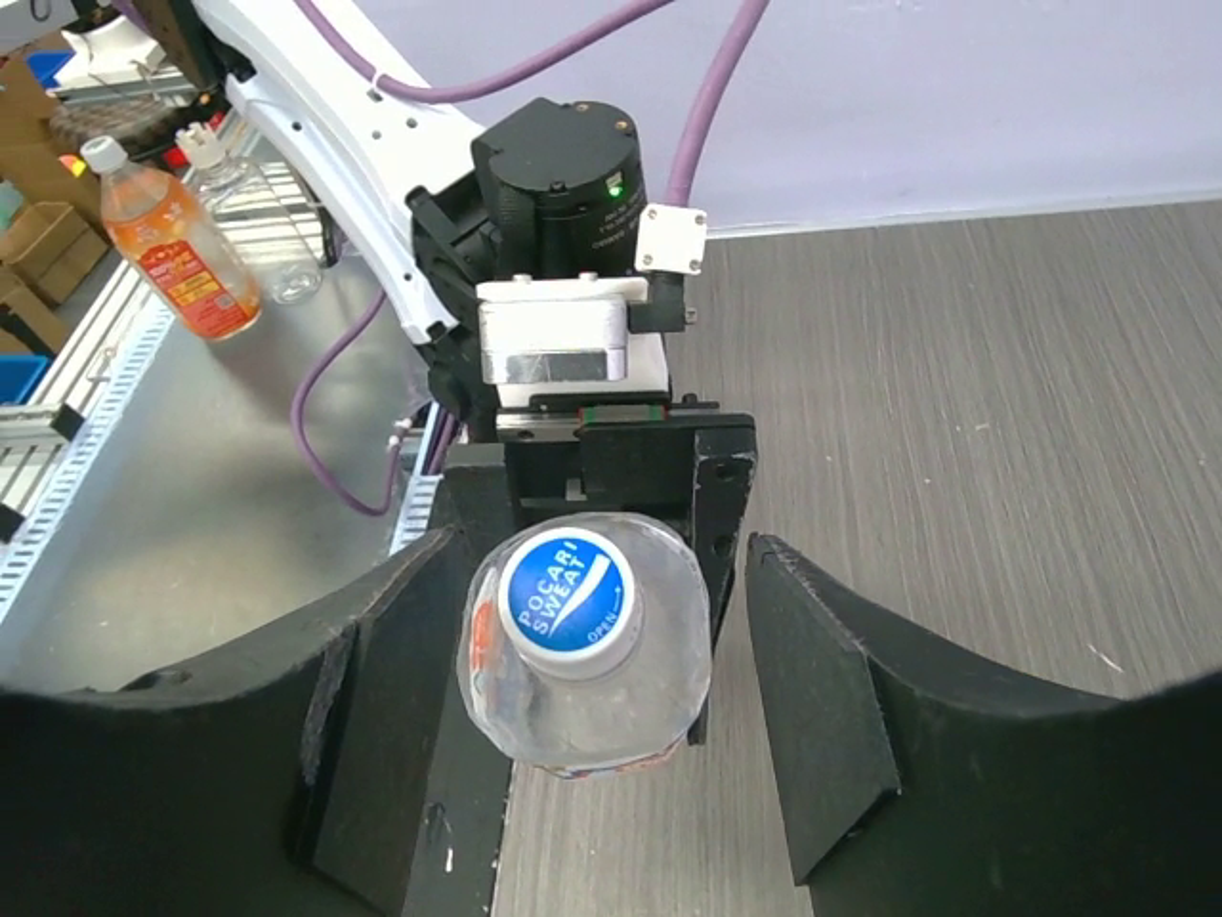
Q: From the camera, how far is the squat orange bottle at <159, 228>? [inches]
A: 26.3
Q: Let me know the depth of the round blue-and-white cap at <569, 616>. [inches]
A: 6.0
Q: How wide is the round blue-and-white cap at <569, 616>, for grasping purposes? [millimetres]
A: 28
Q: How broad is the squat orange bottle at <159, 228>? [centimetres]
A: 8.0
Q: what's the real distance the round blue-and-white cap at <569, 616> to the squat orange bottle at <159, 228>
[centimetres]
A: 69.6
